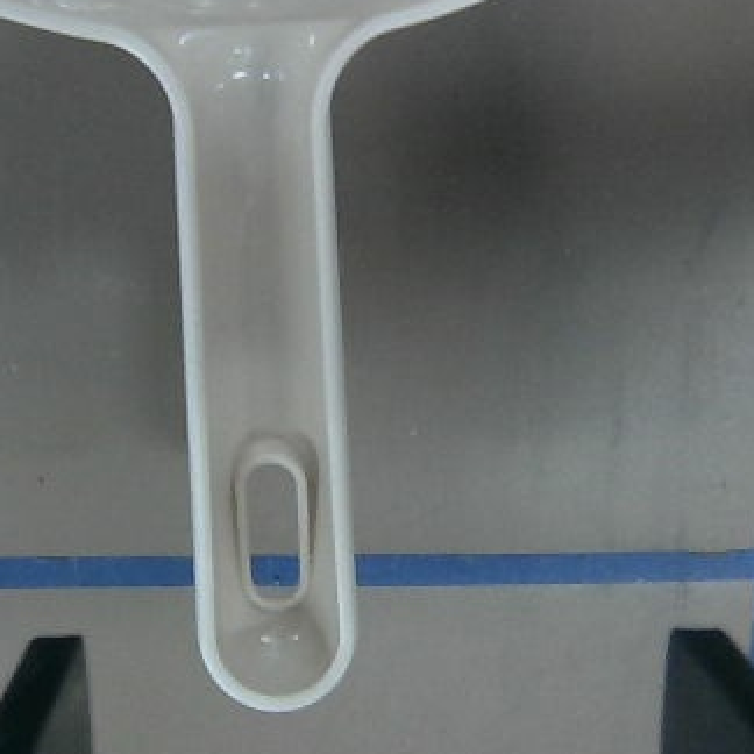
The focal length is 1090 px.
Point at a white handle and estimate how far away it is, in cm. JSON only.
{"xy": [250, 96], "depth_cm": 20.8}
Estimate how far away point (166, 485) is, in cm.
30.1
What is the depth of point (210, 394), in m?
0.208
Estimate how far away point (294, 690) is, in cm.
20.5
